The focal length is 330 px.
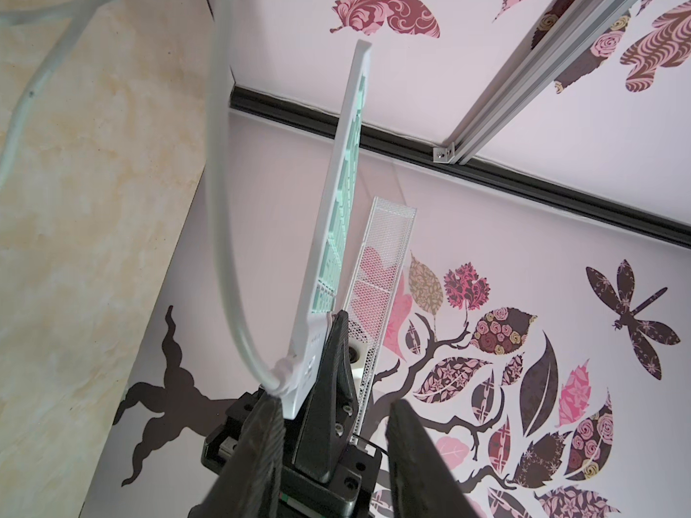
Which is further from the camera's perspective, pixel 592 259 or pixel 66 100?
pixel 592 259

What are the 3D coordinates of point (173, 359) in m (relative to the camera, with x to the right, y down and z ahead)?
(-0.292, 0.157, 0.550)

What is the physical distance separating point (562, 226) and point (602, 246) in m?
0.086

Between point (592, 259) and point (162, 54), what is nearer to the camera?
point (162, 54)

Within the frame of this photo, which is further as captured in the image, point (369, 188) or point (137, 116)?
point (369, 188)

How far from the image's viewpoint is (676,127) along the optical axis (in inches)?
17.47

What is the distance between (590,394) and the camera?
2.036ft

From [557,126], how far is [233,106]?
55.6 cm

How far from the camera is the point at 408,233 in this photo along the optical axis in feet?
1.902

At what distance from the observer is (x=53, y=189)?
0.813 feet

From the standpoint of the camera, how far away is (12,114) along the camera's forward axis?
0.199 meters

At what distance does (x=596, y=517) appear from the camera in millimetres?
592

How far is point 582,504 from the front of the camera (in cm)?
59.3

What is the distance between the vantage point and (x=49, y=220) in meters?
0.252

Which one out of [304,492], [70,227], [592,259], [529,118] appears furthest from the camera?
[592,259]

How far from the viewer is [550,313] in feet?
2.070

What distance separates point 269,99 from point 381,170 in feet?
0.825

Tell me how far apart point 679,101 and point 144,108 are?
2.064ft

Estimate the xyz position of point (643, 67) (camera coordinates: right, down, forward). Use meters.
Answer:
(0.341, -0.207, 0.376)

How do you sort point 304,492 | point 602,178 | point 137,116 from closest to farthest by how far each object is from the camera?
point 304,492 < point 137,116 < point 602,178

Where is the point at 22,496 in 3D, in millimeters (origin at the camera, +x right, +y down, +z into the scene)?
(-316, 216, 320)

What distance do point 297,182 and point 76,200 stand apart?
1.245ft

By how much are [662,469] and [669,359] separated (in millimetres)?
179
